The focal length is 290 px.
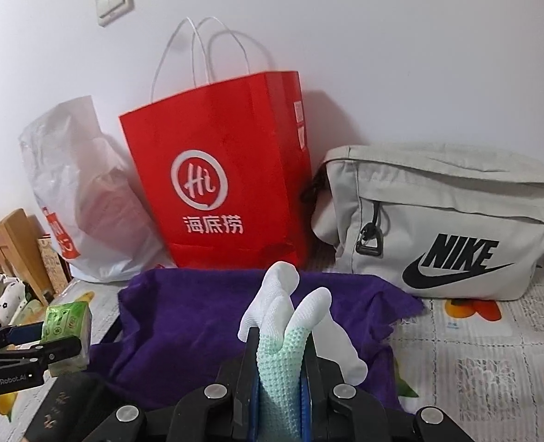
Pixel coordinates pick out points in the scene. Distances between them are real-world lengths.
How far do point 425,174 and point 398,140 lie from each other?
0.126m

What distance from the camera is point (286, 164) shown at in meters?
0.333

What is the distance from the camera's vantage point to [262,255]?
1.266 ft

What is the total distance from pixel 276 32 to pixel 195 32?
5.25 inches

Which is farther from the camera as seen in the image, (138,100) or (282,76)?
(138,100)

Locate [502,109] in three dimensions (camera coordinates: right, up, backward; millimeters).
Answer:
(338, 185, -301)

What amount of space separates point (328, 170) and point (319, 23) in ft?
0.736

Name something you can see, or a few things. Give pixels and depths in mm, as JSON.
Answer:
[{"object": "fruit-print bedsheet", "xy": [505, 365], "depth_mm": 202}, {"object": "grey Nike pouch", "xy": [445, 221], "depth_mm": 271}, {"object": "pack", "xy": [67, 318], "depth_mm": 215}]

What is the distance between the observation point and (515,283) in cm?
25.9

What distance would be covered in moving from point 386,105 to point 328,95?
8.4 cm

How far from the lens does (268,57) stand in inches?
14.84

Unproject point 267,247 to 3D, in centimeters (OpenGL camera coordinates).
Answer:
(-0.6, -3.5, -37.8)

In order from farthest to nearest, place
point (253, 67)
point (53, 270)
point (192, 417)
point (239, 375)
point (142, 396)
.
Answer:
1. point (53, 270)
2. point (253, 67)
3. point (142, 396)
4. point (239, 375)
5. point (192, 417)

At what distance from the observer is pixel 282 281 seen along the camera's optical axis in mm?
135

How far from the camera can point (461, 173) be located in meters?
0.263

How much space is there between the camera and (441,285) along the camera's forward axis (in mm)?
290

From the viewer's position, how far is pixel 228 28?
36.6 centimetres

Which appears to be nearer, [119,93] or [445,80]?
[445,80]
